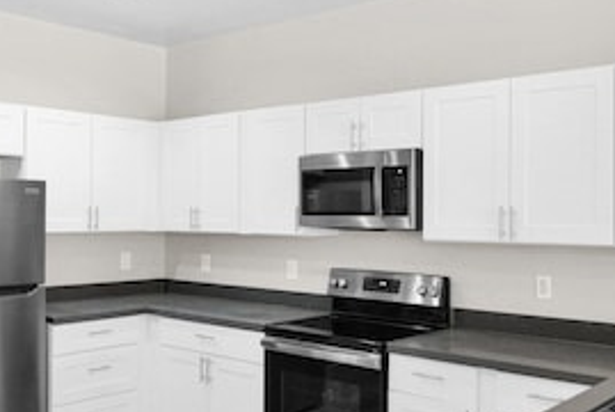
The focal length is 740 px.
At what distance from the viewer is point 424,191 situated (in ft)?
11.6

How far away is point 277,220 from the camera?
13.6 ft

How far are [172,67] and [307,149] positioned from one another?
173 centimetres

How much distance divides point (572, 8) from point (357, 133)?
1.15 metres

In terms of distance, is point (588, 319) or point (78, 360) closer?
point (588, 319)

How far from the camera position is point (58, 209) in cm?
425

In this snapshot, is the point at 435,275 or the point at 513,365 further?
the point at 435,275

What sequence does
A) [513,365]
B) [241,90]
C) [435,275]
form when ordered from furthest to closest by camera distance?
[241,90] > [435,275] > [513,365]

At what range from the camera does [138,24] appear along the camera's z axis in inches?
182

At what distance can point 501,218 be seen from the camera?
10.7 ft

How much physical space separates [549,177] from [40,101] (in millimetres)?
3068

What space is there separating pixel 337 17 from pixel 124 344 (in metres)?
2.28

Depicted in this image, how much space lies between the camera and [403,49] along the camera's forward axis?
4.02 meters

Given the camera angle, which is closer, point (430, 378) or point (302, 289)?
point (430, 378)

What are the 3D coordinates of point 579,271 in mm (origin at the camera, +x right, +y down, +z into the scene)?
(1218, 294, 3359)

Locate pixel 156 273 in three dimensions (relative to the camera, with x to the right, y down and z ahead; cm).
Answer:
(-108, 48, 520)

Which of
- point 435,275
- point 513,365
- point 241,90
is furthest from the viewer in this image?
point 241,90

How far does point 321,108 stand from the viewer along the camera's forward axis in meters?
3.94

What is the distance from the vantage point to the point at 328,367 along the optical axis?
3498 mm

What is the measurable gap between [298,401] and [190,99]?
7.81 feet

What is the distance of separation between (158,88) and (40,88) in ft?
3.08

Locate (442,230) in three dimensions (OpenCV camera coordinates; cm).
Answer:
(62, 11, 346)

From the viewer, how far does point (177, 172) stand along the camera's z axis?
15.5 ft
